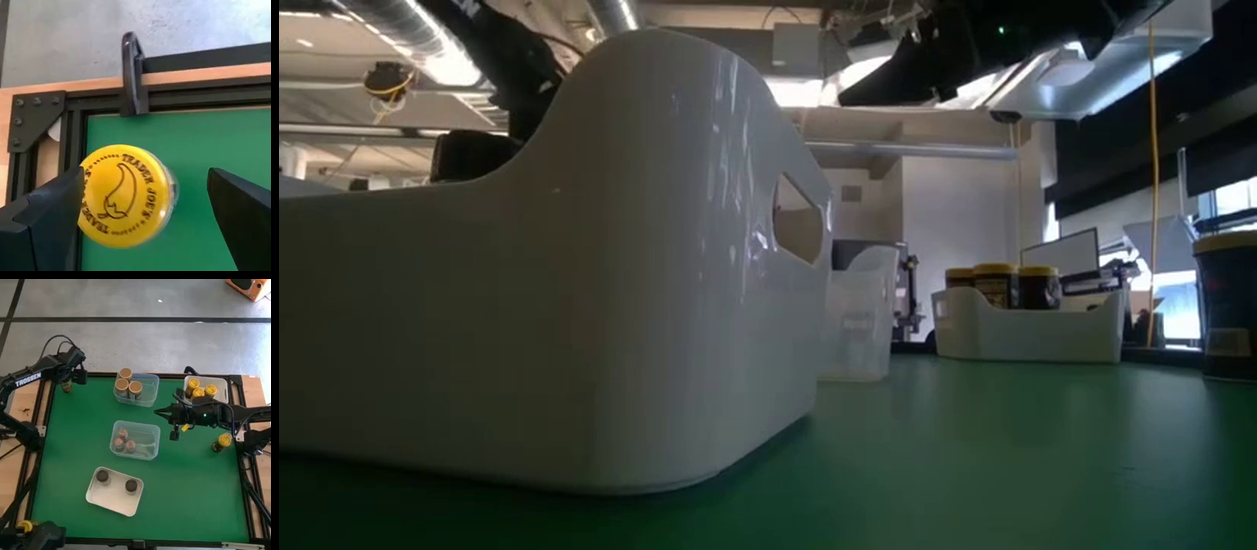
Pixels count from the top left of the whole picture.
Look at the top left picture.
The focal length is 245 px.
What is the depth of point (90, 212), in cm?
11.5
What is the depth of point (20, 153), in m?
0.239
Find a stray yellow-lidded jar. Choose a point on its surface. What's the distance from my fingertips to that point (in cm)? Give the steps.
Where the fingertips would meet: pixel (141, 180), depth ≈ 11.0 cm
Stray yellow-lidded jar: pixel (123, 196), depth ≈ 11.3 cm
Ahead = object depth − fingertip depth = 11.3 − 11.0 = 0.3 cm
Right of the fingertips ≈ -0.8 cm
Down from the fingertips ≈ 0.8 cm
Total distance = √(ahead² + right² + down²) = √(0.3² + (-0.8)² + 0.8²) = 1.2 cm
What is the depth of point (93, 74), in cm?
121.9
